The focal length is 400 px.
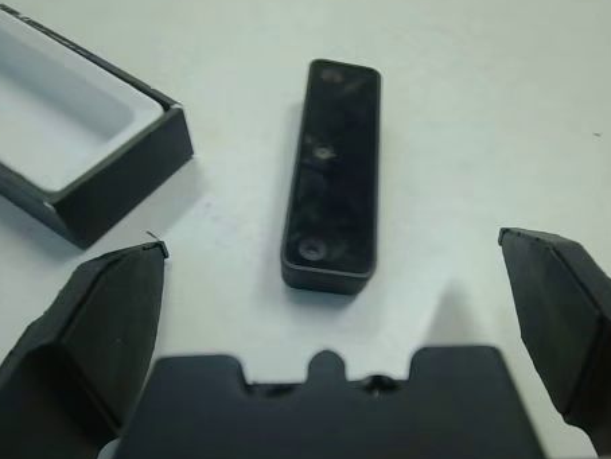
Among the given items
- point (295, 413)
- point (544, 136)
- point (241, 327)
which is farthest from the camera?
point (544, 136)

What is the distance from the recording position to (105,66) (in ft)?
0.440

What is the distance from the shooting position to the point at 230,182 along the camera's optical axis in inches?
5.53

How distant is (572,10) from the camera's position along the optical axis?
0.231 meters

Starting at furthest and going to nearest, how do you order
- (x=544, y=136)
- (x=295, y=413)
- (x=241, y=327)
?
1. (x=544, y=136)
2. (x=241, y=327)
3. (x=295, y=413)

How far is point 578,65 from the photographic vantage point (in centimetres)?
20.0

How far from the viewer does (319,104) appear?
14.0 cm

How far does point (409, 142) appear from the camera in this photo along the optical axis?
159mm

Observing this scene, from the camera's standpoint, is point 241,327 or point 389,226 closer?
point 241,327

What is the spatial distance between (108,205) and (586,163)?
180mm

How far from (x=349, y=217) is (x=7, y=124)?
0.388 ft

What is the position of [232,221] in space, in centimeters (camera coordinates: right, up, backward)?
(-2.4, 0.2, -13.2)

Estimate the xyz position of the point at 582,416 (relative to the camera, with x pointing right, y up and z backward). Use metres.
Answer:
(0.056, -0.038, -0.073)

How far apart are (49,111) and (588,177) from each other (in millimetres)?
204

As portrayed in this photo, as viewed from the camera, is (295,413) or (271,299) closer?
(295,413)

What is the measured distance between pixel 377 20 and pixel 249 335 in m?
0.168

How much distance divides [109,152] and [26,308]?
0.156 ft

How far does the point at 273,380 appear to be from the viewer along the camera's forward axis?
0.105 metres

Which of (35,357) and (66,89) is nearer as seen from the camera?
(35,357)

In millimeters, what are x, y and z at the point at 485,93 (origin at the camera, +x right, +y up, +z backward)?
(81, 61, -180)

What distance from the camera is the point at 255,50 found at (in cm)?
18.1

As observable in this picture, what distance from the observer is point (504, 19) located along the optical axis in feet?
0.708

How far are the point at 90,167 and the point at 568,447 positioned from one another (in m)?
0.151
